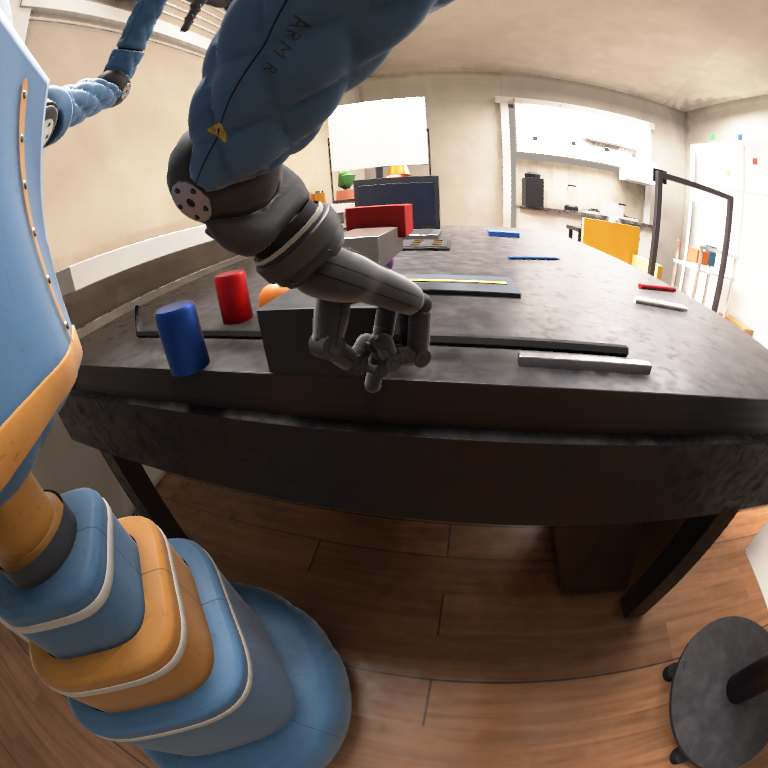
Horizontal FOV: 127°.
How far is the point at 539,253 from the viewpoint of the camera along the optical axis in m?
1.127

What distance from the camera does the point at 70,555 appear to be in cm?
22.5

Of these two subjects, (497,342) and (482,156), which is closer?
(497,342)

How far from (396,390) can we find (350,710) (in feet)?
2.423

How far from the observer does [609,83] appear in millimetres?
2467

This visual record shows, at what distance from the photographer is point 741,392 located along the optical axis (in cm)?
28.7

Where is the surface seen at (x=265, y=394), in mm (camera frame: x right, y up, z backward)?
(-149, -13, -418)

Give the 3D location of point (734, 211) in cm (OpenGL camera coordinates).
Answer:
(311.8, 153.4, -164.2)

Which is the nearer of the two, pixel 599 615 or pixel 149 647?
pixel 149 647

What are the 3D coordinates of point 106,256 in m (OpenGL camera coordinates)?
(-0.554, 0.255, -0.501)

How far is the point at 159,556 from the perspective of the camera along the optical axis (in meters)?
0.351

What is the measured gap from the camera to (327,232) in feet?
0.629

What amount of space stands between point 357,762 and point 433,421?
810 millimetres

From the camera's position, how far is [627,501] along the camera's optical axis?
36.8 centimetres

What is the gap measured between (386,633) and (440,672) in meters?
0.181

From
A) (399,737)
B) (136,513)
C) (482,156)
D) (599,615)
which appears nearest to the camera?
(399,737)

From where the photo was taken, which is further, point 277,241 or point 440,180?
point 440,180

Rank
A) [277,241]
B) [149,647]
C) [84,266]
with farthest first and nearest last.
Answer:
1. [84,266]
2. [149,647]
3. [277,241]

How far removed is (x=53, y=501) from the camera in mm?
250

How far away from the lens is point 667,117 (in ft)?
8.325

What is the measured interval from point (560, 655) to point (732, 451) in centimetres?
69.0

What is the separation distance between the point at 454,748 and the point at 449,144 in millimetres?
5027

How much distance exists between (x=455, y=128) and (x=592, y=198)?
198.6cm
